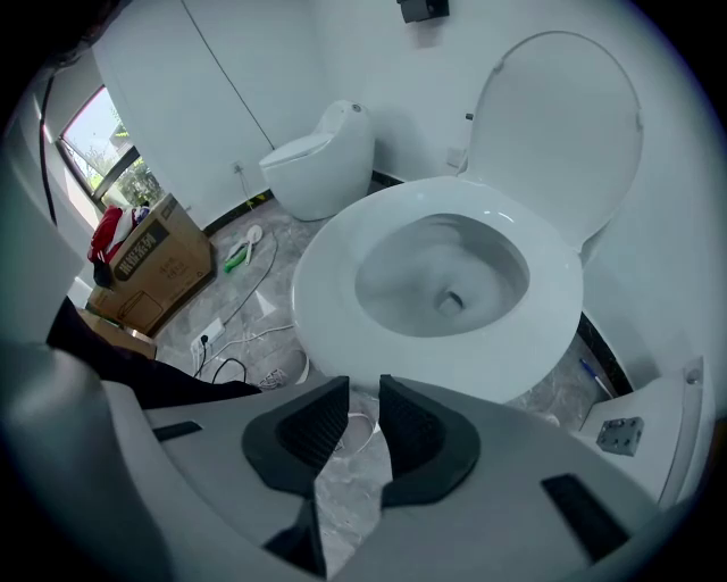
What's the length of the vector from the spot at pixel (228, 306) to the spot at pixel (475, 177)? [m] 1.103 meters
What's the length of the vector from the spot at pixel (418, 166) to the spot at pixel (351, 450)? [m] 1.306 meters
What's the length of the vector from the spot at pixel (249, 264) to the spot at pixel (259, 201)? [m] 0.801 meters
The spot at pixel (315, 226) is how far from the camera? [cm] 98.6 centimeters
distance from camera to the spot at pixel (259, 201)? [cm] 129.1 centimeters
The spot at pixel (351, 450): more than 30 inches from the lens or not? No
